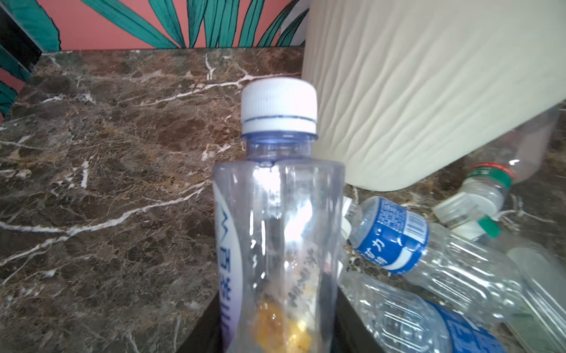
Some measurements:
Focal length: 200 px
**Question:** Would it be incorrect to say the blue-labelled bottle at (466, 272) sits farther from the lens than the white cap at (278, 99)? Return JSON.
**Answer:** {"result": "no"}

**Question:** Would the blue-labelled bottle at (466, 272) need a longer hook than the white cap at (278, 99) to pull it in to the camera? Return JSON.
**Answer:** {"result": "yes"}

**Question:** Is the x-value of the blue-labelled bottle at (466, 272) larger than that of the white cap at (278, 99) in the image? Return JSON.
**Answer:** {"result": "yes"}

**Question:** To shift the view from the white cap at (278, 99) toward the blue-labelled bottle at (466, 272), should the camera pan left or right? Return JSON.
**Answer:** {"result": "right"}

